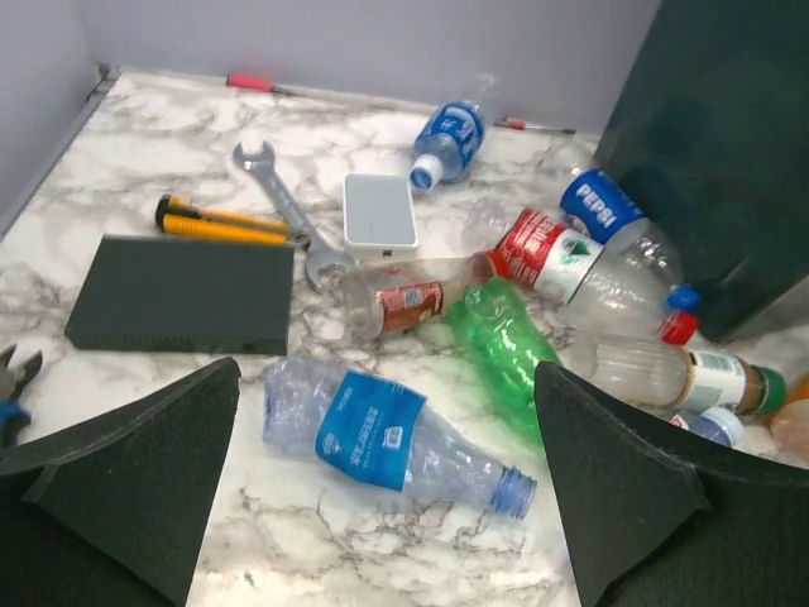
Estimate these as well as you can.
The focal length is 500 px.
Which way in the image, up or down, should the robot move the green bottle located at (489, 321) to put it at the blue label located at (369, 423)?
down
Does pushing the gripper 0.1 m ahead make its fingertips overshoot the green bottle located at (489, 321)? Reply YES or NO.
NO
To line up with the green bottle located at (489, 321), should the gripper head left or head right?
right
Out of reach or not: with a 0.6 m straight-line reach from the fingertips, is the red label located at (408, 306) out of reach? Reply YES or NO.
NO
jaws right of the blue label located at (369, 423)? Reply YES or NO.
YES
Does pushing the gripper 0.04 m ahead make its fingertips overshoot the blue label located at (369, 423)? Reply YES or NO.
NO
